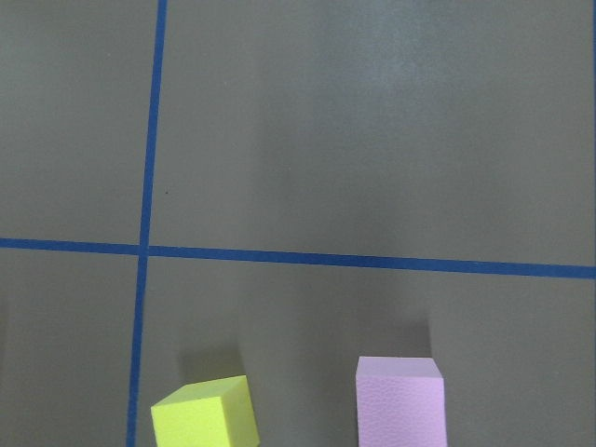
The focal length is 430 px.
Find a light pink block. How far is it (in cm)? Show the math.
Location: (400, 390)
Endpoints: (357, 401), (443, 401)
Apparent size = 443 − 357 = 86 px
Real size ≈ 6.0 cm
Distance from the camera = focal length × real size ÷ apparent size = 430 × 6.0 ÷ 86 = 30.0 cm
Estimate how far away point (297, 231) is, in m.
0.392
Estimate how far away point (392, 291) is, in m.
0.372
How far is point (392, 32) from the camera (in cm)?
38.8
